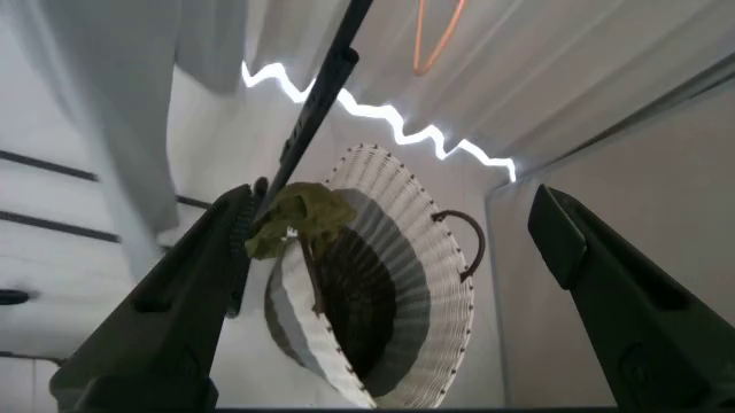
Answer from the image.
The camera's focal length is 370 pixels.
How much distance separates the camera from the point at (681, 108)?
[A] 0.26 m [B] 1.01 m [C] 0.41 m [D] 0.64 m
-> B
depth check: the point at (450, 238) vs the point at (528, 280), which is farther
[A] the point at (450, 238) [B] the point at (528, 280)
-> B
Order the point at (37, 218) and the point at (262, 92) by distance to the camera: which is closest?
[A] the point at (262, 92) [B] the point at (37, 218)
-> B
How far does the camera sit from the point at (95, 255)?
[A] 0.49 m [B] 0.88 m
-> B
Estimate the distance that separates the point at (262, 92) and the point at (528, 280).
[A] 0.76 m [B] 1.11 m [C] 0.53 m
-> B
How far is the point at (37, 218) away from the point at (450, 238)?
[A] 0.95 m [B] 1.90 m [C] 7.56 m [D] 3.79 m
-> A
